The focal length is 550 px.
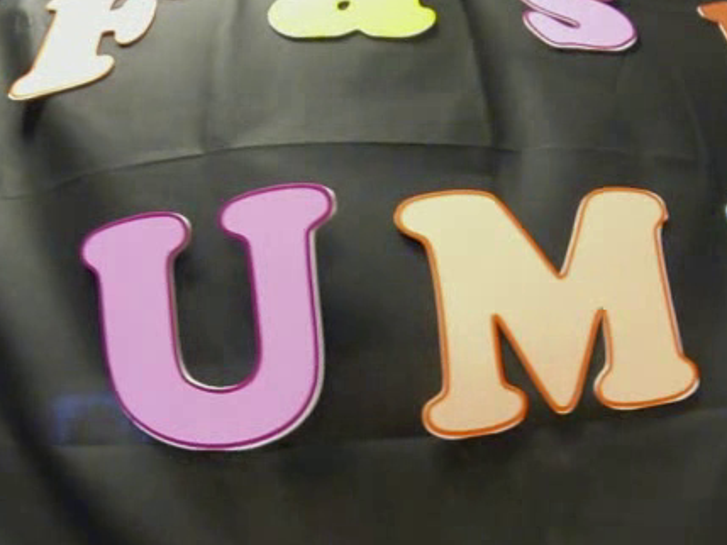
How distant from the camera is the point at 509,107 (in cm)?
65.9

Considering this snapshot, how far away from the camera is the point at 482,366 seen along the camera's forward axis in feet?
1.798

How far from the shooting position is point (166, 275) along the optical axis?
1.928ft

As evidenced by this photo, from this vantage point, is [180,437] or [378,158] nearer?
[180,437]

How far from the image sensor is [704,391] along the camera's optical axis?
1.724 feet

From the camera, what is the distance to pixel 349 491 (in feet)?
1.721

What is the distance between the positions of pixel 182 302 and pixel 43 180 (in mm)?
295

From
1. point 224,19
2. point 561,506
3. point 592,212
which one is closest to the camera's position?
point 561,506

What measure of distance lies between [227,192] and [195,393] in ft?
0.865

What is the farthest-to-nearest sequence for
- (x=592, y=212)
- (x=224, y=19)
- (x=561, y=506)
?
(x=224, y=19), (x=592, y=212), (x=561, y=506)

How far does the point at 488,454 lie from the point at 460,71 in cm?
54.2

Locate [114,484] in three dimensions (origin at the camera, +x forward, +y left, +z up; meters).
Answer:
(0.533, 0.292, -0.265)

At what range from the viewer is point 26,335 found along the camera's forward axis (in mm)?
573

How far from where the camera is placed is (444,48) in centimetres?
68.8

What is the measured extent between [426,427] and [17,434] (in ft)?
1.627

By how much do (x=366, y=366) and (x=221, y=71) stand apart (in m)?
0.481

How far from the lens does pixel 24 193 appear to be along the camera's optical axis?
2.047ft

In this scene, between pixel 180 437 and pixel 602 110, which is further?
pixel 602 110

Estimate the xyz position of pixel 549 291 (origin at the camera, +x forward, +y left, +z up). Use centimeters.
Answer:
(56.9, -20.3, -1.8)

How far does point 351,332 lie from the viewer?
563 millimetres

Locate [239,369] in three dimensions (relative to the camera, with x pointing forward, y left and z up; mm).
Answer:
(562, 133, -116)

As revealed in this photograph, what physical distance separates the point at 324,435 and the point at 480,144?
0.427 metres

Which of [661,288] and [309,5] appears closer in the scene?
[661,288]
